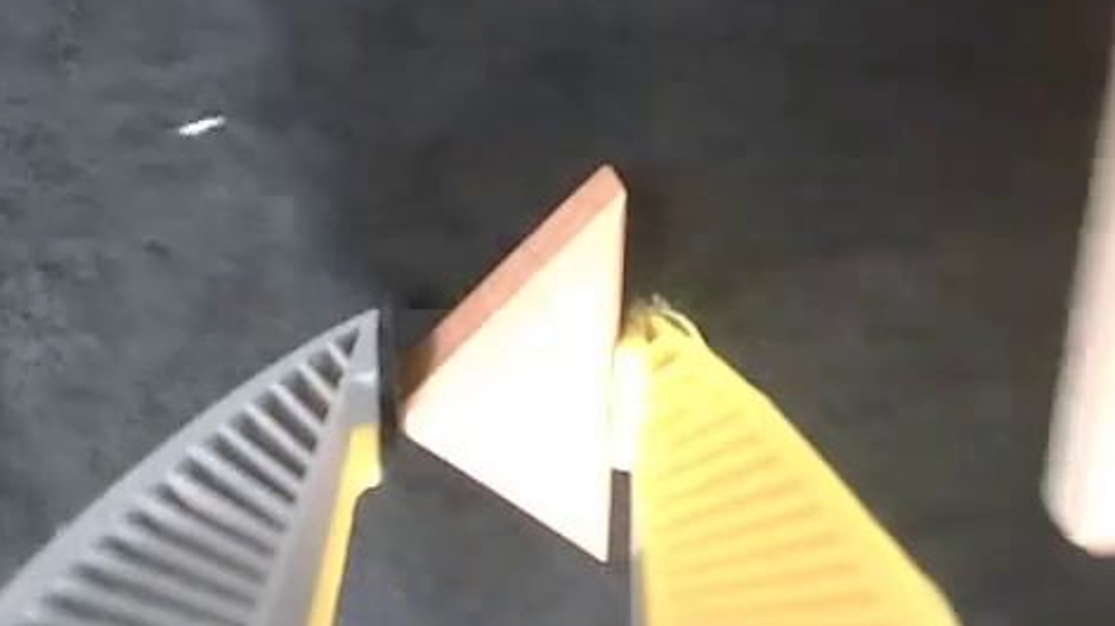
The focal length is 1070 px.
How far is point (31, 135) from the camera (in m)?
0.10
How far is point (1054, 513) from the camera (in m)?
0.14
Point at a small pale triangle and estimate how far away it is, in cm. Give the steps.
Pixel: (542, 364)
Endpoints: (422, 354), (613, 365)
Size in the image = sqrt((613 - 422)^2 + (365 - 354)^2) = 191 px
Actual size: about 2.0 cm
Depth = focal length * actual size / size in the image = 1070 * 2.0 / 191 = 11.2 cm
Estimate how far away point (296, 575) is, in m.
0.09
